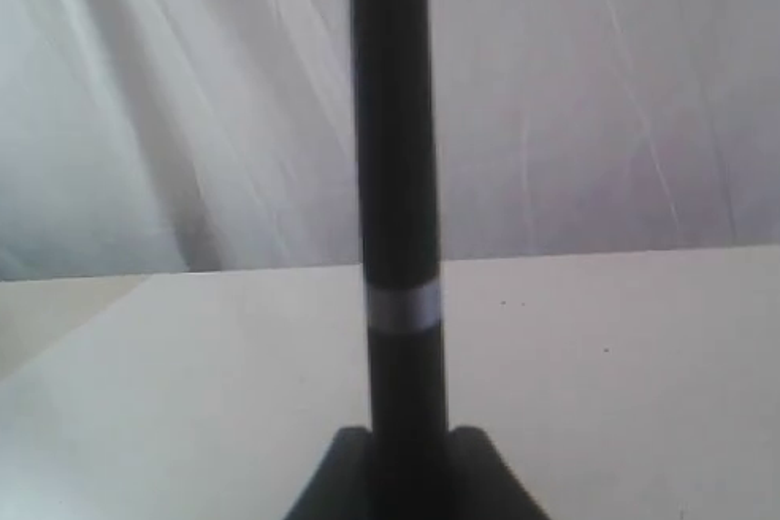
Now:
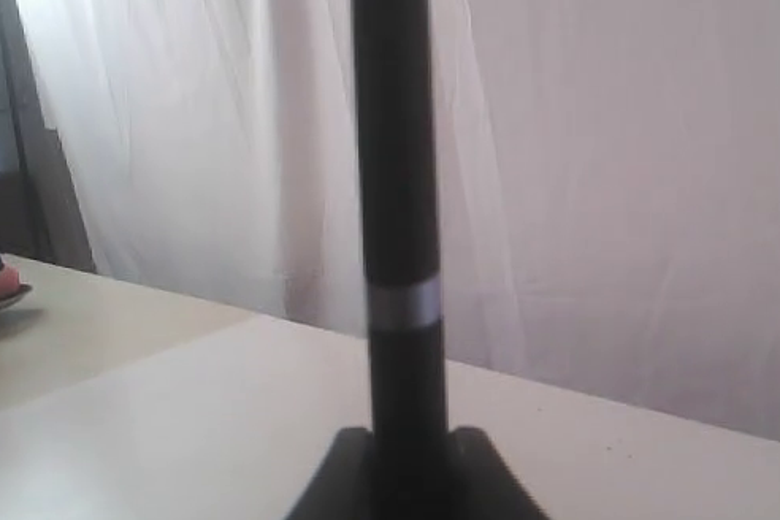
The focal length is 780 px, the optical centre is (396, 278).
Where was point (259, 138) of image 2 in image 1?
[98, 96]
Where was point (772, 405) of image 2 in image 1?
[646, 215]
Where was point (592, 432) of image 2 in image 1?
[490, 289]
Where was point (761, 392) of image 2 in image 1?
[634, 206]
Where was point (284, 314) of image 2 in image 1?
[184, 266]
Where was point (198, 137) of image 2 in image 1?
[37, 111]
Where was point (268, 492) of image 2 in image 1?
[200, 438]
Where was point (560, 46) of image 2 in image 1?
out of view
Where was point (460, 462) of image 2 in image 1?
on the gripper
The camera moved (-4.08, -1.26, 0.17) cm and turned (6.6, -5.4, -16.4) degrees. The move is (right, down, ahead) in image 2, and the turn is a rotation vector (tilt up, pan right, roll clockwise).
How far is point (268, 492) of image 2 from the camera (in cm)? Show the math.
Same point in image 1: (200, 438)
Lens distortion: small
With the camera's turn undone = (200, 438) rotated by (-6.6, 5.4, 16.4) degrees = (222, 476)
Parallax in x = 222 - 268 = -46 px
Pixels from centre = 222 - 396 = -174 px
Depth = (focal length · move right - pixels from centre · move ahead) / parallax = (780 · (-4.08) - (-174) · 0.17) / (-46) = (-3182.4 - (-29.58)) / (-46) = -3152.82 / (-46) = 68.5 cm
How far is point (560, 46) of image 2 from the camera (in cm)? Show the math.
Same point in image 1: out of view, so can't triangulate
Depth by eye ≈ 77.5 cm
